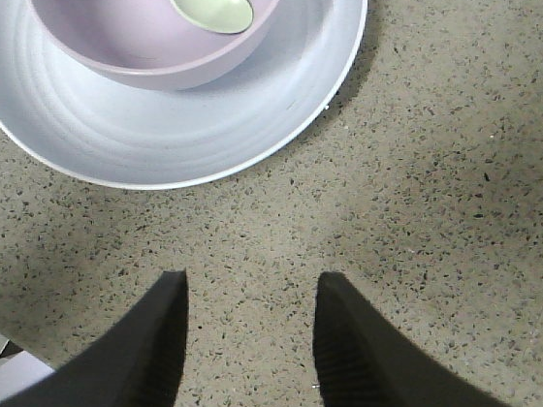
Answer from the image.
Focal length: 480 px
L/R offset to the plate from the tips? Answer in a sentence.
For the fingers to line up with the plate, the hand should shift 3.2in left.
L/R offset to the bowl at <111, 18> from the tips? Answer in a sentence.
For the fingers to line up with the bowl at <111, 18>, the hand should shift 3.2in left.
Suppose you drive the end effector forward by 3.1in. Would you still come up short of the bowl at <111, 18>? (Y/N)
Y.
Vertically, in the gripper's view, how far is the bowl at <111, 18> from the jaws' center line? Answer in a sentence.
The gripper's vertical error to the bowl at <111, 18>, expressed in its own frame, is 2.5in up.
